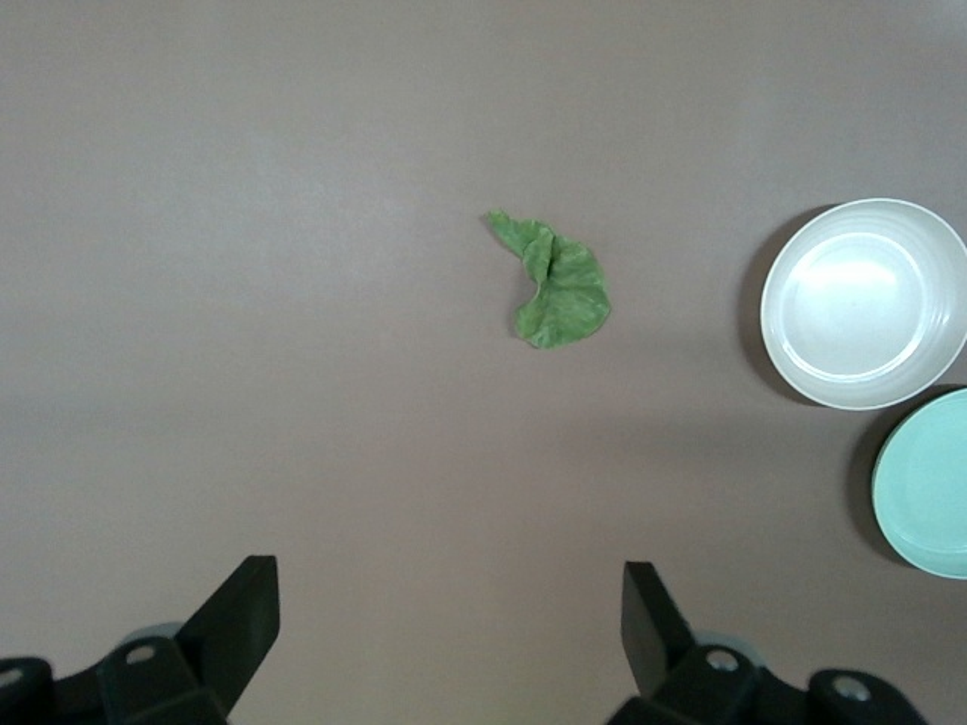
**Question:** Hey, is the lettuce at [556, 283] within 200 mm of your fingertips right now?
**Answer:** no

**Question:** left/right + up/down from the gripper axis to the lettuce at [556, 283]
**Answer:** 76 mm to the right and 109 mm up

